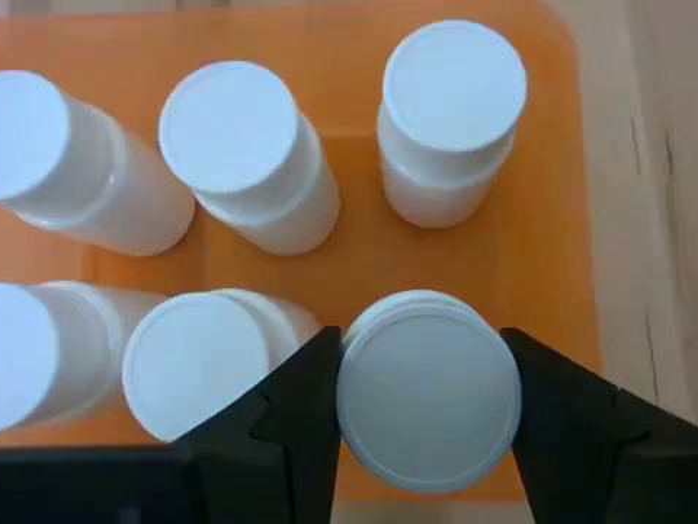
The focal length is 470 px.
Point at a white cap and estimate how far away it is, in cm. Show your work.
Location: (429, 393)
Edges: (428, 303), (428, 491)
Span in pixels = 491 - 303 = 188 px
Real span ≈ 3.8 cm
Depth = focal length * real span / span in pixels = 470 * 3.8 / 188 = 9.5 cm
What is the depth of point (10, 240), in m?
0.199
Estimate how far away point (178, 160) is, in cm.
11.7
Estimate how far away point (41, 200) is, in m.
0.124
